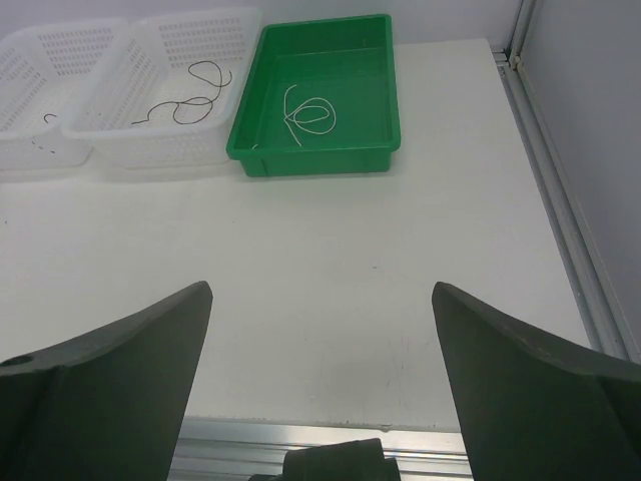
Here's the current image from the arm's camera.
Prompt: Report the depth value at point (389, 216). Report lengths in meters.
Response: Roughly 0.543 m from the viewpoint.

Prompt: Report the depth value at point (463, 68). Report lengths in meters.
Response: Roughly 0.747 m from the viewpoint.

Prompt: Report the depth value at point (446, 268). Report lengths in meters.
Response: Roughly 0.484 m from the viewpoint.

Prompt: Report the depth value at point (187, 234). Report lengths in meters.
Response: Roughly 0.565 m from the viewpoint.

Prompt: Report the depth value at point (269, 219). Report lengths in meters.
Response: Roughly 0.564 m from the viewpoint.

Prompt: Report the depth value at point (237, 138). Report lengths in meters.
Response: Roughly 0.587 m from the viewpoint.

